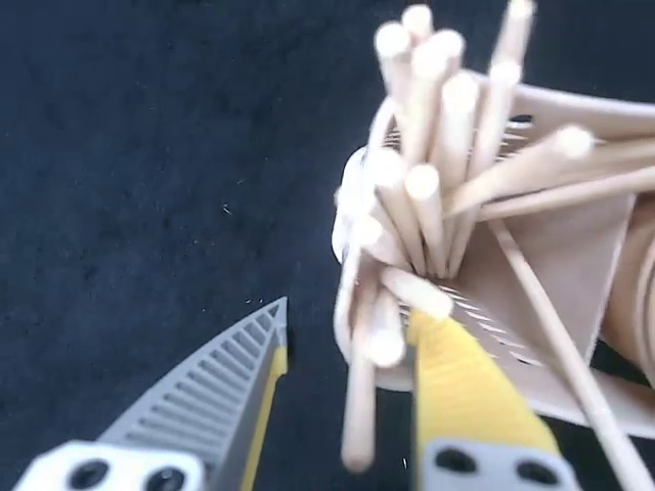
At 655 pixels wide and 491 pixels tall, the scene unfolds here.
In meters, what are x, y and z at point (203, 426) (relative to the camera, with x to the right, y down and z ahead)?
(-0.021, 0.034, 0.085)

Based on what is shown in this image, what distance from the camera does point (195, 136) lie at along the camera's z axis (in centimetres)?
26.0

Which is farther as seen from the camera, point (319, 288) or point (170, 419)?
point (319, 288)

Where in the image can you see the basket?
(573,267)

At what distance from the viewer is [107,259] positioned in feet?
0.886

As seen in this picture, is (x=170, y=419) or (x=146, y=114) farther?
(x=146, y=114)

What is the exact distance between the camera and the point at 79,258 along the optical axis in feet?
0.886

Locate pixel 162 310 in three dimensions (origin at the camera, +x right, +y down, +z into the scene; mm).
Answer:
(-90, 42, 273)

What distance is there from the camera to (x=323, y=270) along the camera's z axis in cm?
26.8

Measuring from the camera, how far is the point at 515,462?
74 mm

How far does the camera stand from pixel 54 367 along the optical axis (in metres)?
0.279

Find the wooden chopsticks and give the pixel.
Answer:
(424,194)

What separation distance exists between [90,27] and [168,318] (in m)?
0.167

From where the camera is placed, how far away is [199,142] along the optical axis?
26.0 cm

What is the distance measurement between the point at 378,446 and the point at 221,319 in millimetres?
122

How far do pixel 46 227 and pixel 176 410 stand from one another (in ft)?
0.735

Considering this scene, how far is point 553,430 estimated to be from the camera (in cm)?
27.9
